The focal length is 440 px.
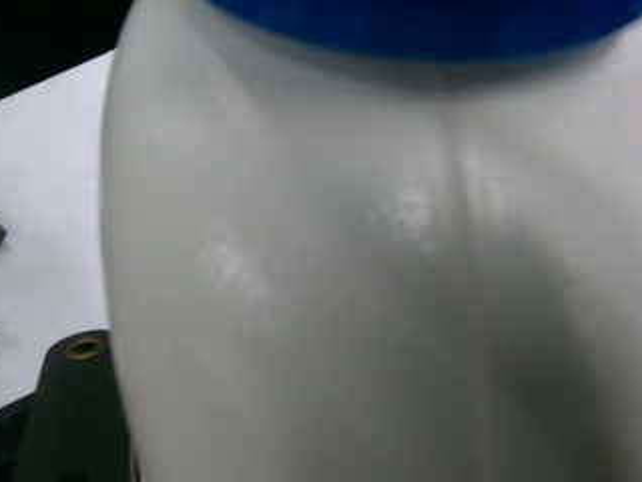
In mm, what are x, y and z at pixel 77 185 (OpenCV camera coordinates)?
(-207, -47, 352)

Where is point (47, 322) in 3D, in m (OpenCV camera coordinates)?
(-0.188, 0.056, 0.281)

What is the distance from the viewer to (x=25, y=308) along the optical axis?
286mm

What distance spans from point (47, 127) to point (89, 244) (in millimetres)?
156

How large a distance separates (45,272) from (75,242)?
3.1cm

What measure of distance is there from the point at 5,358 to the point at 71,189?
0.483 ft

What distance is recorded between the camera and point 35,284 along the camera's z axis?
297 millimetres

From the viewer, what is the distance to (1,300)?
0.287 m

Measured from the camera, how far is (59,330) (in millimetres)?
278

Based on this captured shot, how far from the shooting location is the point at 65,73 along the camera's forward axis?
442mm

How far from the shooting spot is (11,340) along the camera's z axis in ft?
0.893

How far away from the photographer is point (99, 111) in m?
0.410

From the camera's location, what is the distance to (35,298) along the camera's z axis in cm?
29.1

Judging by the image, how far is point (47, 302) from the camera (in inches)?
11.40

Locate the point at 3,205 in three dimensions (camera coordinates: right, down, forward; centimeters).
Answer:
(-26.2, -2.9, 33.5)
